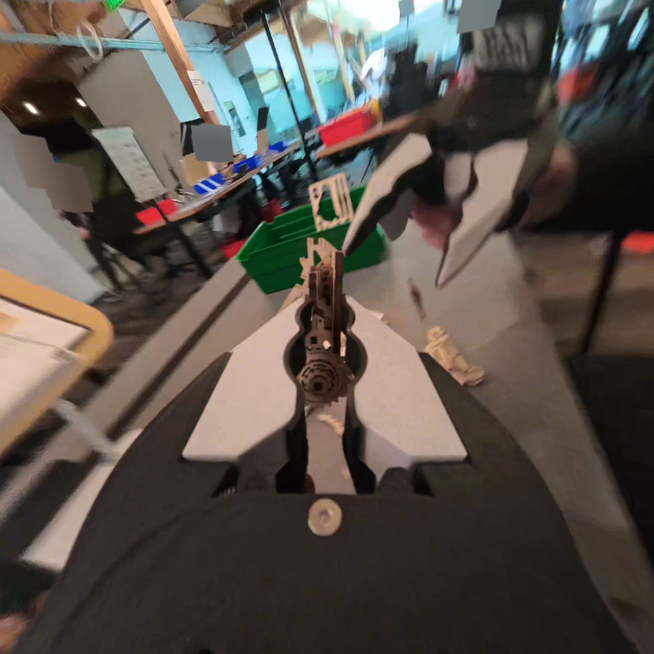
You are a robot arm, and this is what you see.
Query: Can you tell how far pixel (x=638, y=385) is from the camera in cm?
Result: 23.2 centimeters
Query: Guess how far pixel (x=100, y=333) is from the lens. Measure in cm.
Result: 31.0 centimeters
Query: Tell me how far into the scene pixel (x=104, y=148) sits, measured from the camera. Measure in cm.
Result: 129.9 centimeters
